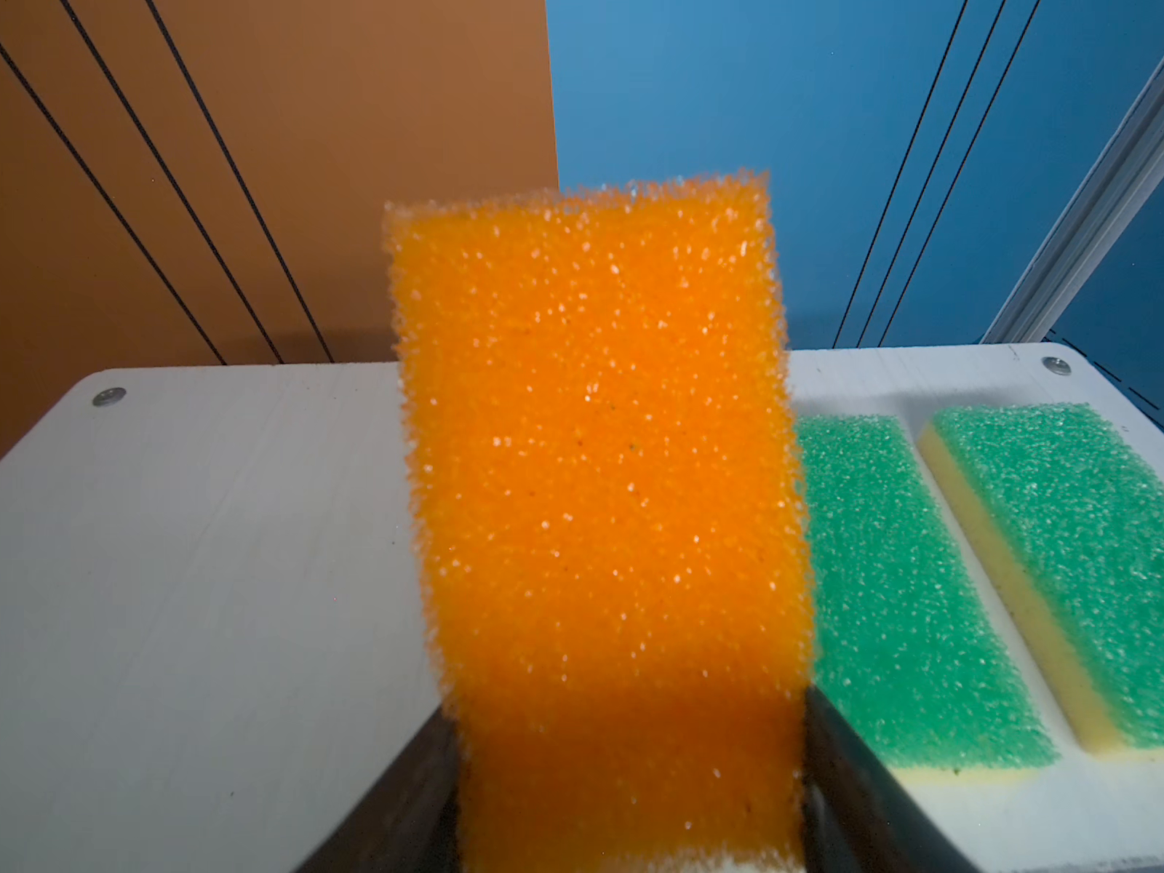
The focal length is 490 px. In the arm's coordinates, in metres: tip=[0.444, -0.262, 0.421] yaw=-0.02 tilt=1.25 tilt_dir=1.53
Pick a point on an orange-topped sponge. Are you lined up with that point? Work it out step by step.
Orange-topped sponge: at (596, 453)
Spot straight below the gripper: (631, 710)
Error right in the image: about -0.008 m
Error up in the image: about 0.025 m
Image right, in the arm's axes = (cos(yaw), sin(yaw)) = (cos(-0.02), sin(-0.02)) = (1.000, -0.020)
Image up, in the arm's axes = (-sin(yaw), cos(yaw)) = (0.020, 1.000)
Move = error right * image right + error up * image up = -0.008 * (1.000, -0.020) + 0.025 * (0.020, 1.000) = (-0.007, 0.025) m
Target = tip + move = (0.444, -0.262) + (-0.007, 0.025) = (0.437, -0.237) m
Distance to move = sqrt((-0.007)^2 + 0.025^2) = 0.026 m
Lined up (within 0.02 m)? 0.026 >= 0.02, so no
